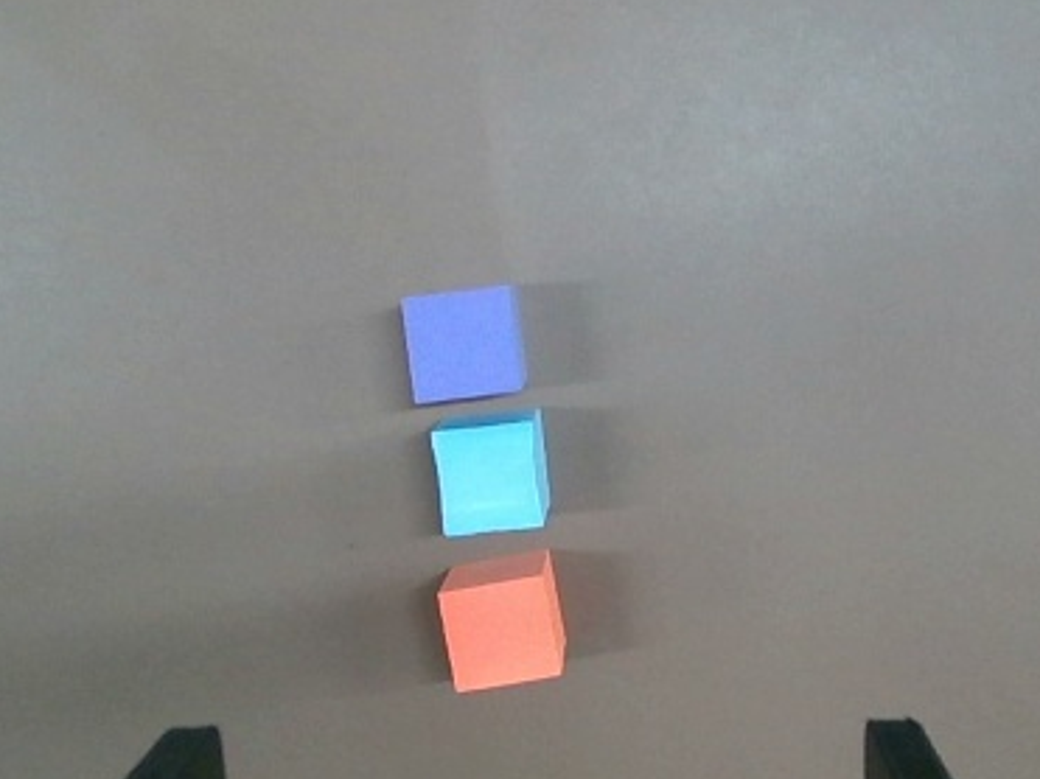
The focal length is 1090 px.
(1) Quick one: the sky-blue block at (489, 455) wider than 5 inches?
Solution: no
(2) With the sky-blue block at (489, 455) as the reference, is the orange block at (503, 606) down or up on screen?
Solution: down
